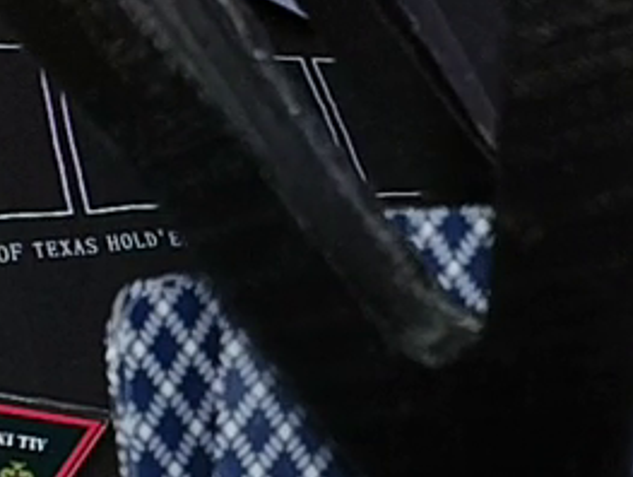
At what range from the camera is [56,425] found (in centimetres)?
28.7

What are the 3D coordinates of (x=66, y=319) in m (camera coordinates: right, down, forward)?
(-0.099, 0.030, 0.313)

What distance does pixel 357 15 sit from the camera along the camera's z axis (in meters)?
0.09

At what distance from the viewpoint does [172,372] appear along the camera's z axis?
5.9cm

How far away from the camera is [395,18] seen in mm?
92

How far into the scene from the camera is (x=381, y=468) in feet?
0.17

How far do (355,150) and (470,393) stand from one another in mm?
399

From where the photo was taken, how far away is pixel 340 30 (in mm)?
96

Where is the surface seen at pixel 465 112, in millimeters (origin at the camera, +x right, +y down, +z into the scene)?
(16, -14, 89)

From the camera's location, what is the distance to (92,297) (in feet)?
1.06

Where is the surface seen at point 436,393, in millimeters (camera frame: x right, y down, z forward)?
(7, 9, 48)

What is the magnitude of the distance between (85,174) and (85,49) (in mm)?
313

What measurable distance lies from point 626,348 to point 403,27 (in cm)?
5.9

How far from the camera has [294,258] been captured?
0.169 ft

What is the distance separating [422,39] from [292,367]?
52 mm

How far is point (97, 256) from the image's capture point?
0.34 meters
